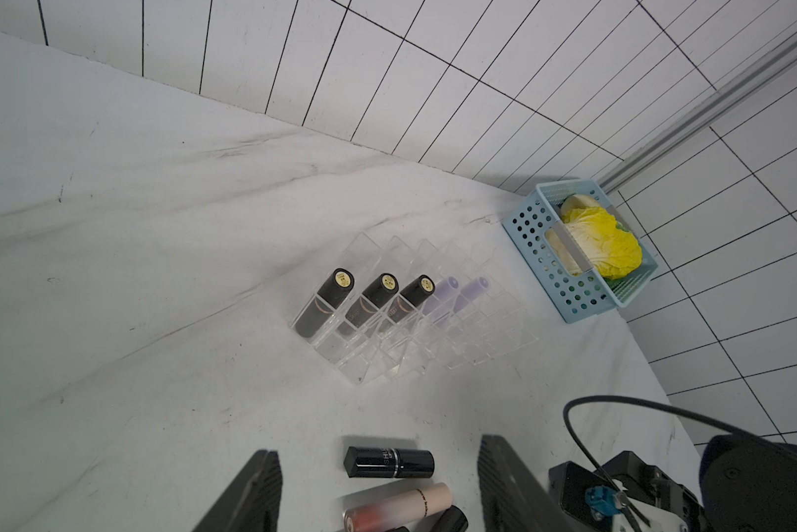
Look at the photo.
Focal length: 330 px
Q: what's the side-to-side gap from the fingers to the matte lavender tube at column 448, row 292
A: 8.1cm to the right, approximately.
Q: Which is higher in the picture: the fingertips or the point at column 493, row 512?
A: In the picture, the fingertips appear higher than the point at column 493, row 512.
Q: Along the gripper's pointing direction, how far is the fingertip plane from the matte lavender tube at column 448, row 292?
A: Approximately 20.6cm.
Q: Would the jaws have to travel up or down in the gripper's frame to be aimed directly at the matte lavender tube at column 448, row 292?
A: You'd move down.
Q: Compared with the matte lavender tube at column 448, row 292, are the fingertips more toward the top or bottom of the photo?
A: The fingertips are closer to the bottom edge than the matte lavender tube at column 448, row 292.
